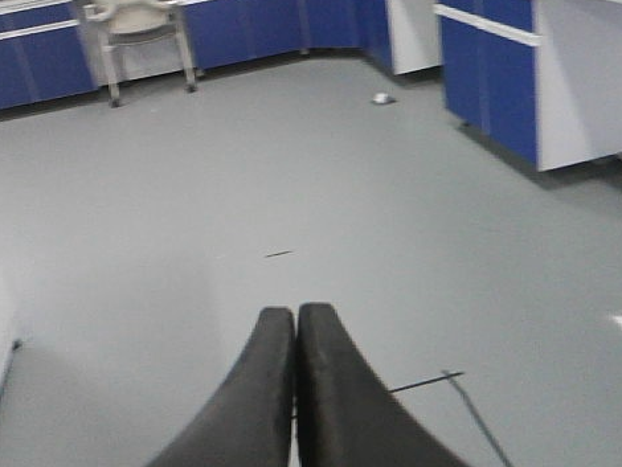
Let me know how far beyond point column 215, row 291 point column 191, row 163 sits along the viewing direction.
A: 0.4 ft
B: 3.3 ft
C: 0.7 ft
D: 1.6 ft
B: 3.3 ft
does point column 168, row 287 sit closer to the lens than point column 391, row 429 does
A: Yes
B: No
B: No
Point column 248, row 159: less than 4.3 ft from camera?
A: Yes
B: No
B: No
